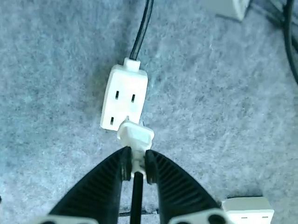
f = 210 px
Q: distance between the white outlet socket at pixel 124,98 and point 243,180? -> 15.3cm
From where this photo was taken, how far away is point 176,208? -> 8.1cm
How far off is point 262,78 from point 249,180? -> 10.9cm
